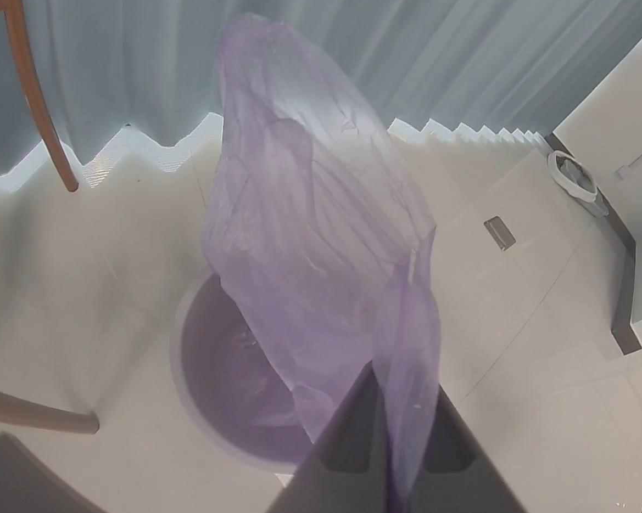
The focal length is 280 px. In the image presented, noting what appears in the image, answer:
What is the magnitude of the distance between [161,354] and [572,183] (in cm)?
193.8

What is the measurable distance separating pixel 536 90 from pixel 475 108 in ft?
1.272

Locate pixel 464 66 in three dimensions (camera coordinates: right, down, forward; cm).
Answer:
(41.5, -57.9, 66.2)

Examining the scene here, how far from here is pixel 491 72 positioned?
0.713 meters

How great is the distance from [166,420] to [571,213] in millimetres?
1819

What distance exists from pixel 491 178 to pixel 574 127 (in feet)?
3.804

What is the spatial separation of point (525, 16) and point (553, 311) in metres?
0.972

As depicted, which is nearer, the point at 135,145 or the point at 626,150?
the point at 135,145

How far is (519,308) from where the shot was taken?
71.2cm

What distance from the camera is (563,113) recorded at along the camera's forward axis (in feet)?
3.995

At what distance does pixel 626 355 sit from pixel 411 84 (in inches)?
55.84

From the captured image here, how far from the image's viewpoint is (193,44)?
417mm

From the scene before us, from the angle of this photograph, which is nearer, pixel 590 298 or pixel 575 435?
pixel 575 435

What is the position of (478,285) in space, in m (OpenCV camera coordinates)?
(0.432, 0.093, 0.714)

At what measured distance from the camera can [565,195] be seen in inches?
48.60

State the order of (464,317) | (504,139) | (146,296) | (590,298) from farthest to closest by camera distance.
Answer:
(504,139), (590,298), (464,317), (146,296)

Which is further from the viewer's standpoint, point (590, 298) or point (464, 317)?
point (590, 298)

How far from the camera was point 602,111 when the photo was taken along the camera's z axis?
1.075 m

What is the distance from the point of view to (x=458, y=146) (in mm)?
1037

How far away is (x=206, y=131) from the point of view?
647mm

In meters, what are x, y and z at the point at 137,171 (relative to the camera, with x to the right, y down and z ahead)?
(-0.399, -0.164, 0.553)

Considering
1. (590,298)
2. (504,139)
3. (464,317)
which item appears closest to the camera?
(464,317)

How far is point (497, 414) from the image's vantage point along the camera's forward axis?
0.541m
